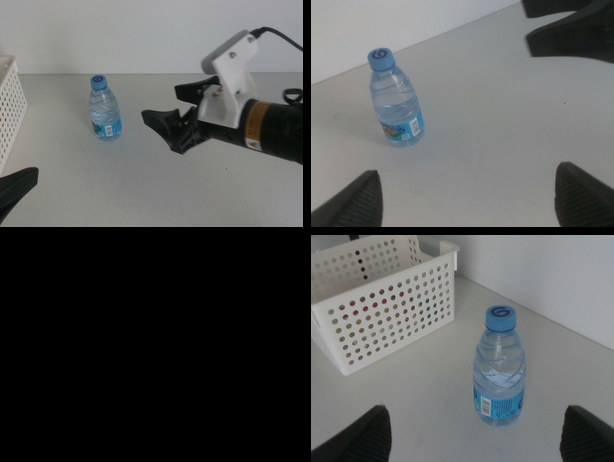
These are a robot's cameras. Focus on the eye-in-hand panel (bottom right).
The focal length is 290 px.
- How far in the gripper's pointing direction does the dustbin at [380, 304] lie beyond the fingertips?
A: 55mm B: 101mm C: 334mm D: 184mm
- C: 334mm
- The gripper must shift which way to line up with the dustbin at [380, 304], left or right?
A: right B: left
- B: left
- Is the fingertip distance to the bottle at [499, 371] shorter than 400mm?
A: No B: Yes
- B: Yes
